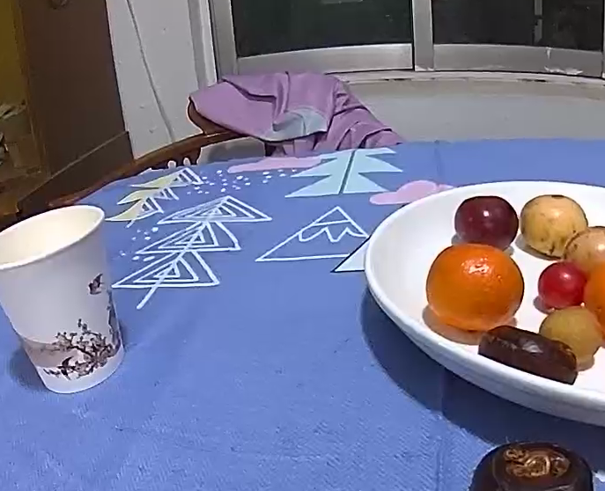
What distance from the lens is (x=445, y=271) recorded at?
245 millimetres

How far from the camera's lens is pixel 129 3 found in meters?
1.307

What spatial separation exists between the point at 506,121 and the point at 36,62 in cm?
113.5

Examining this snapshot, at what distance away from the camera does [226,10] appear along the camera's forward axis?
143.3cm

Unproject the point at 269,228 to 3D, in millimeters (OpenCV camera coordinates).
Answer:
(-27, -14, 434)

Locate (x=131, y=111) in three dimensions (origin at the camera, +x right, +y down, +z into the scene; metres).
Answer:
(-0.475, -0.386, 1.431)

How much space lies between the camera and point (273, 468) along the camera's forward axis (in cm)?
20.2

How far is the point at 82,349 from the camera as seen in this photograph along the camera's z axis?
0.263 meters

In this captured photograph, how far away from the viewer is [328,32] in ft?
4.763

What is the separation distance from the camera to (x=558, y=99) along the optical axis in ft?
4.232

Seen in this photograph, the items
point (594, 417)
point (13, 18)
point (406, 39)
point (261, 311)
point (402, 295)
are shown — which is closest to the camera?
point (594, 417)

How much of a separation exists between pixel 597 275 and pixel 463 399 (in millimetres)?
92

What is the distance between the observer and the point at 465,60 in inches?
54.88

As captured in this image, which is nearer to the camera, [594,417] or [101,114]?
[594,417]

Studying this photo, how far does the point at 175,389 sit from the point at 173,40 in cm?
128.8

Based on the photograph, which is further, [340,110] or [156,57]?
[156,57]

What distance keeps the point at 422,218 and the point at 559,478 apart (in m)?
0.212

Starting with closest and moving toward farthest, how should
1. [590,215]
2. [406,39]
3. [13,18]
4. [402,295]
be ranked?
[402,295]
[590,215]
[13,18]
[406,39]

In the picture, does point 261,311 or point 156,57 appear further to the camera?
point 156,57

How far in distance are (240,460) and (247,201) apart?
31.6 cm

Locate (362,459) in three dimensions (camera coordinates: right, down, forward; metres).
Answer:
(0.023, 0.084, 0.201)

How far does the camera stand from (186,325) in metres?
0.315

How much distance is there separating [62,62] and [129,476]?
115.9cm
